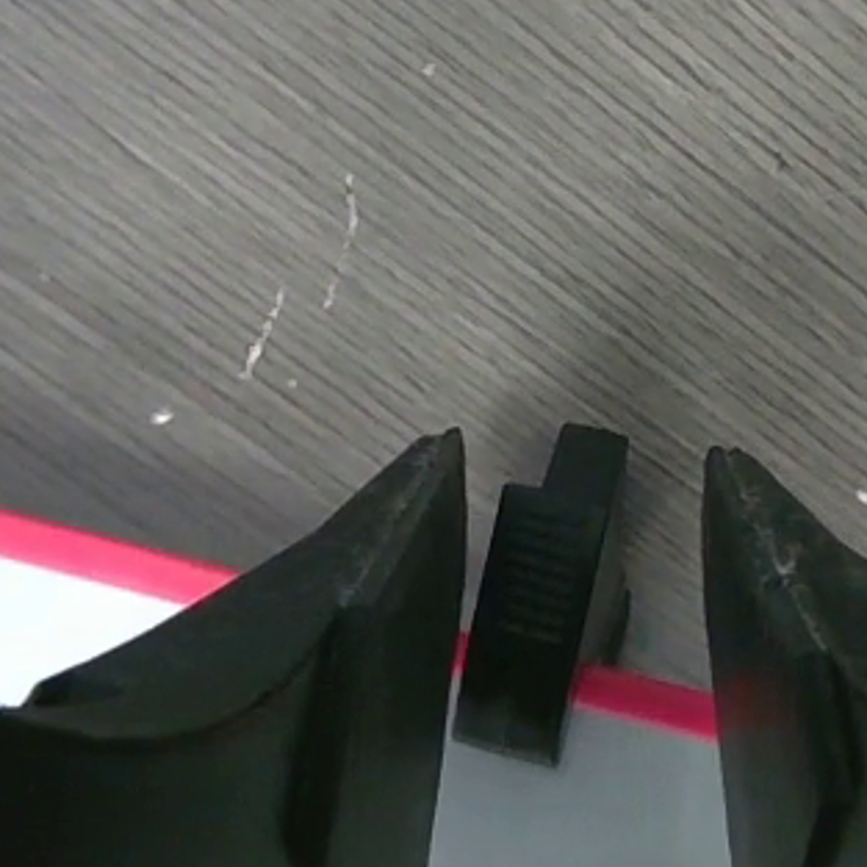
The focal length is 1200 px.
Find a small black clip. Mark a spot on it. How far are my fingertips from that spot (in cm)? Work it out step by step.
Where the fingertips would meet: pixel (580, 467), depth ≈ 14.9 cm
Small black clip: pixel (555, 605), depth ≈ 13.9 cm
Forward = object depth - fingertip depth = 13.9 - 14.9 = -1.0 cm
Right of the fingertips ≈ -0.3 cm
Down from the fingertips ≈ 1.5 cm
Total distance = √(forward² + right² + down²) = √((-1.0)² + (-0.3)² + 1.5²) = 1.8 cm
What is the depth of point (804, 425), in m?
0.157
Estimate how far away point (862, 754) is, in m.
0.064
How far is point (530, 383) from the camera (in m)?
0.163
